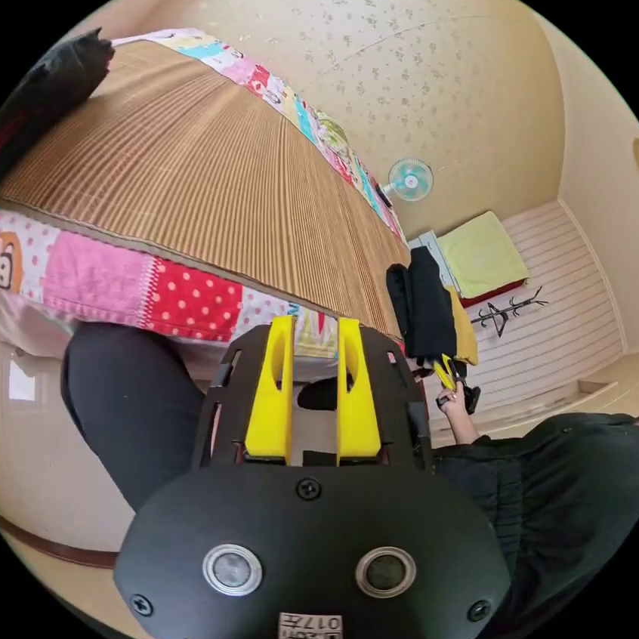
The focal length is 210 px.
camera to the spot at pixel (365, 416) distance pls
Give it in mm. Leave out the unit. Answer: 71
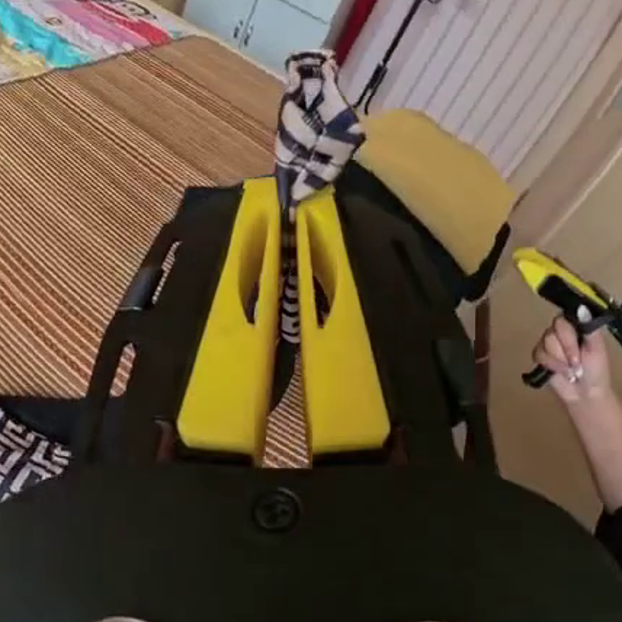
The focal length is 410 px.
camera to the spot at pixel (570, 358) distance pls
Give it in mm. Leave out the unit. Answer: 367
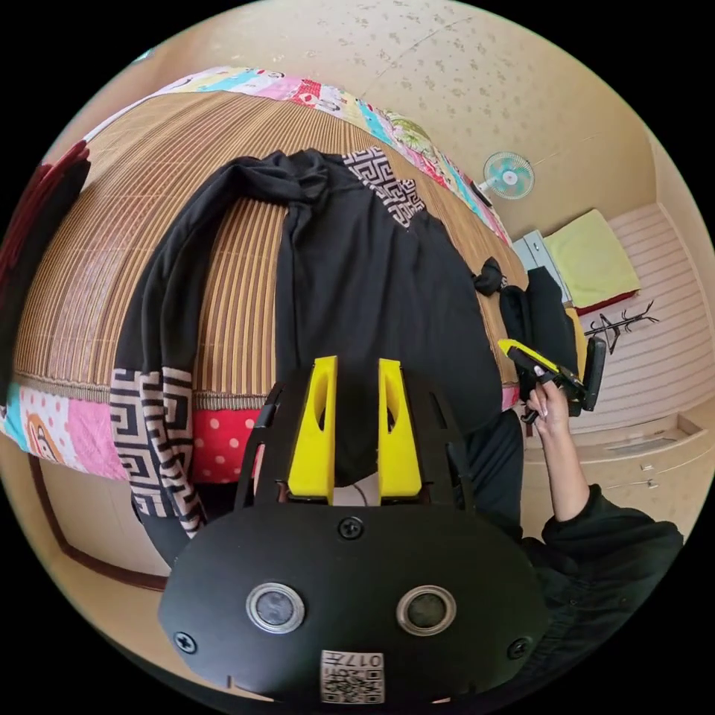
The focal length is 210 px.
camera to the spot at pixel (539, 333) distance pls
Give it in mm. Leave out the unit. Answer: 446
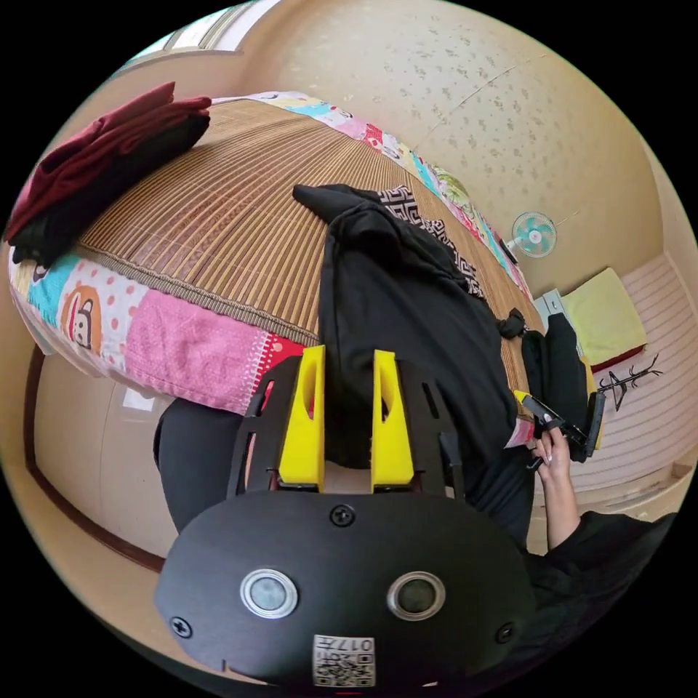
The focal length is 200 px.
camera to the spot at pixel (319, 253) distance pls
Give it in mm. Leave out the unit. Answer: 213
